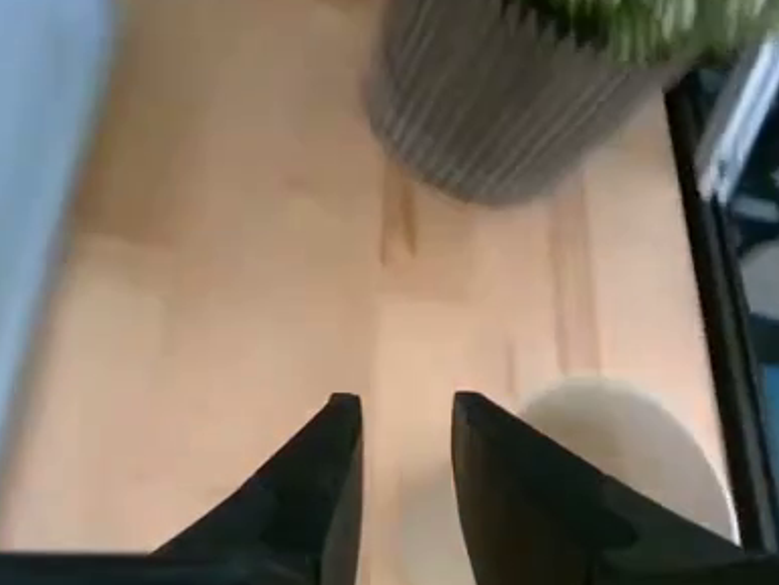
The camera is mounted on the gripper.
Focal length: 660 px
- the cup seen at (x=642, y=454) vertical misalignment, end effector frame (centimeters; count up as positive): -5.6
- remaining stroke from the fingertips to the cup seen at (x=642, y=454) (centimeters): 8.0
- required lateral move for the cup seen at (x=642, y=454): right
